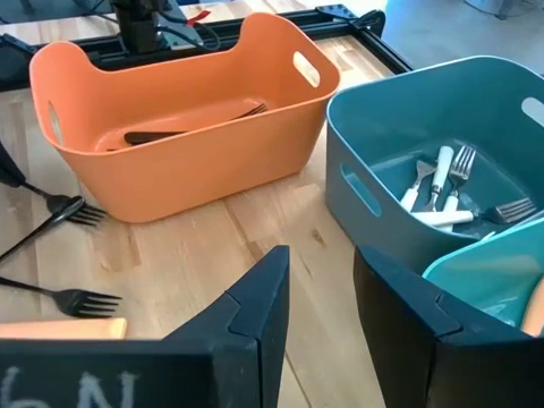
Q: Measured from the camera, is the spot at pixel (192, 333) farther than the spot at pixel (53, 153)?
A: No B: Yes
A: A
Q: need distance the spot at pixel (17, 156) to the spot at pixel (425, 312)
A: 161.9 inches B: 39.7 inches C: 19.6 inches D: 80.1 inches
A: C
Q: Range to the spot at pixel (207, 86)?
A: 18.9 inches B: 9.6 inches
A: A
Q: need distance the spot at pixel (207, 86) to the spot at pixel (155, 279)
A: 10.1 inches B: 2.5 inches C: 4.0 inches D: 6.4 inches
A: A
